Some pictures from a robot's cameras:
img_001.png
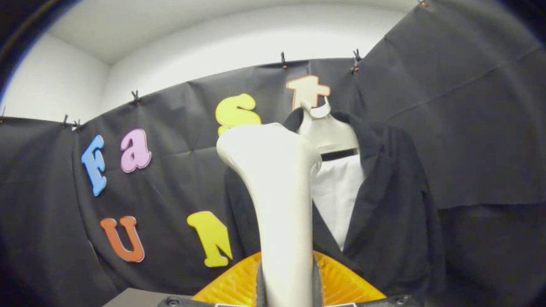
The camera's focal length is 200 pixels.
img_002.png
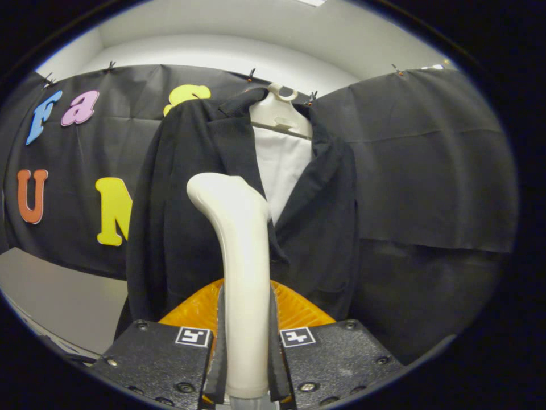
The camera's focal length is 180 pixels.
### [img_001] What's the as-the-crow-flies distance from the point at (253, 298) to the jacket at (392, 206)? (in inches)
12.5 in or so.

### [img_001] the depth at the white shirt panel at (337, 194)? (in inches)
Roughly 12.5 in.

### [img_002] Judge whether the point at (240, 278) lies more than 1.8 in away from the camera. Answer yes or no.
Yes

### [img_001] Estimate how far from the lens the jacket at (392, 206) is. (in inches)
It's 11.7 in away.

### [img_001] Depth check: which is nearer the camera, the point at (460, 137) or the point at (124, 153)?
It looks like the point at (460, 137) is nearer.

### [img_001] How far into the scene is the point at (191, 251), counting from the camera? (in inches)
Estimated at 28.5 in.

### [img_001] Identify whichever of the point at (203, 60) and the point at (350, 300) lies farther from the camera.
The point at (203, 60), I'd say.

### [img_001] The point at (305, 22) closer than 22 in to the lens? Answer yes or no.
No

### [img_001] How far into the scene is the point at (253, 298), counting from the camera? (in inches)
Somewhere near 2.8 in.

